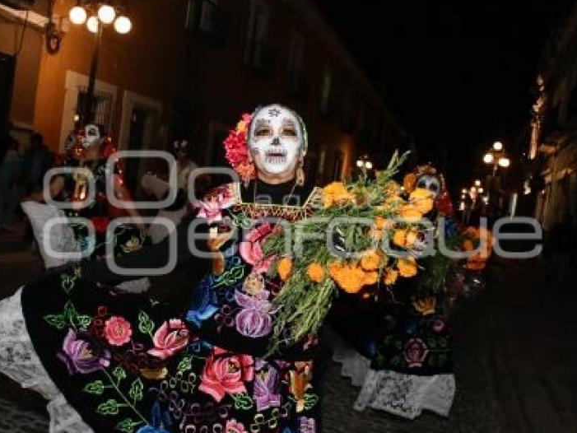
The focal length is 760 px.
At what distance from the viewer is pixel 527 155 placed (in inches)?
1942

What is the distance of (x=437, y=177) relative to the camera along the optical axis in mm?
6148

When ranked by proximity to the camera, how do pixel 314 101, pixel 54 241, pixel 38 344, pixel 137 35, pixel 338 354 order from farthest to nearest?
1. pixel 314 101
2. pixel 137 35
3. pixel 338 354
4. pixel 54 241
5. pixel 38 344

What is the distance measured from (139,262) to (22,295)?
1.65ft

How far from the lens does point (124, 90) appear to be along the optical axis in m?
17.2

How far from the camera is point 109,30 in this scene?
1636 centimetres

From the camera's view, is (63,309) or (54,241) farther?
(54,241)

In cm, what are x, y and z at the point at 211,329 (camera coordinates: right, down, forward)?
(-29, 43, 287)

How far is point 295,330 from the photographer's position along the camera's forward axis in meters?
2.78

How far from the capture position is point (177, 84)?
19.8 metres

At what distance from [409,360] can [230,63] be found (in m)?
18.1

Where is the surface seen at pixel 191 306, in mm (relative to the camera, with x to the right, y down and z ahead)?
(-384, 356, 2992)

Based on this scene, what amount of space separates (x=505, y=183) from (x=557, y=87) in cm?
2344

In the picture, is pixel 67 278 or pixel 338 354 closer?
pixel 67 278

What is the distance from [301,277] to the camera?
8.81 feet

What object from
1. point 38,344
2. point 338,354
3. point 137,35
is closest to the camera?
point 38,344

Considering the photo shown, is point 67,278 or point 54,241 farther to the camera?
point 54,241

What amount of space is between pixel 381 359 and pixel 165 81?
1461 centimetres

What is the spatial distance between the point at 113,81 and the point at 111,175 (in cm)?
1071

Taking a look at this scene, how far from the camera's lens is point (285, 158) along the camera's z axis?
3.17 m

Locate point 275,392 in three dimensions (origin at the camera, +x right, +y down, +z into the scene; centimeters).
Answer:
(-5, 66, 284)

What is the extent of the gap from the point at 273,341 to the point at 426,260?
2832 millimetres

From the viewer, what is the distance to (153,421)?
2864 millimetres
